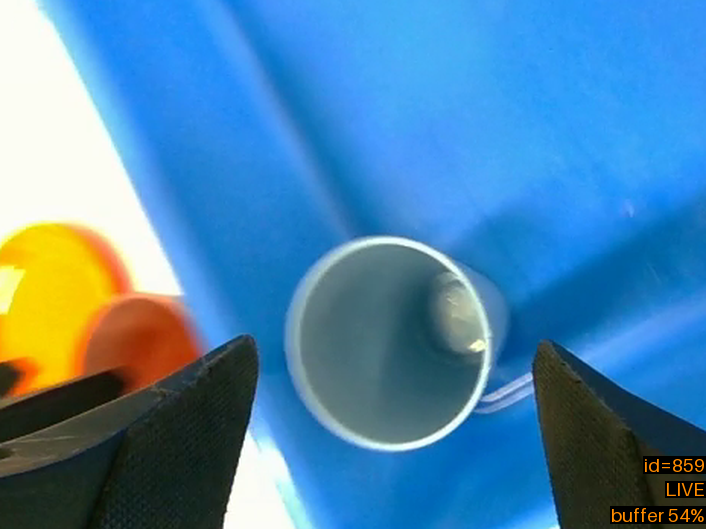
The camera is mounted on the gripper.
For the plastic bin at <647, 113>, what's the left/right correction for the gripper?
I'd say 13.3 cm to the right.
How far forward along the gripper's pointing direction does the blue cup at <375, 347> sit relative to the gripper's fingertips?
Looks like 8.6 cm.
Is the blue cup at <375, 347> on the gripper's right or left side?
From what I can see, left.
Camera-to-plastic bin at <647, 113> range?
I'd estimate 33.3 cm.
